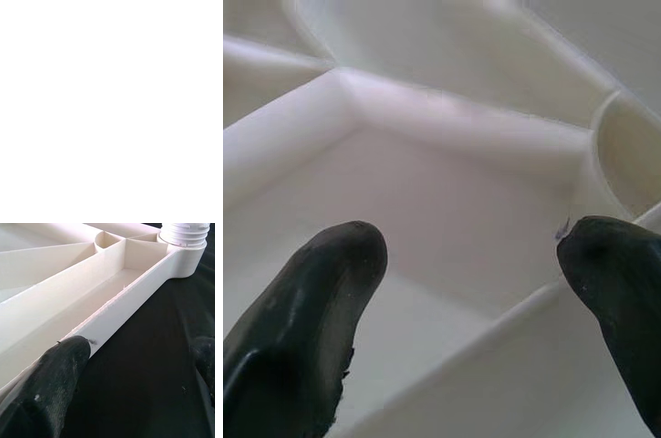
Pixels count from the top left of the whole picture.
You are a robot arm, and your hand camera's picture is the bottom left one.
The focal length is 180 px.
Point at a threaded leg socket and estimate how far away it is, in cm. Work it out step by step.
Pixel: (185, 241)
Endpoints: (158, 235), (207, 235)
Size in pixels = 207 − 158 = 49 px
Physical size ≈ 5.3 cm
Depth = focal length × physical size / size in pixels = 180 × 5.3 / 49 = 19.5 cm
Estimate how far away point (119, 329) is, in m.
0.146
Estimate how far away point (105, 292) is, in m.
0.179
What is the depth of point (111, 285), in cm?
18.8
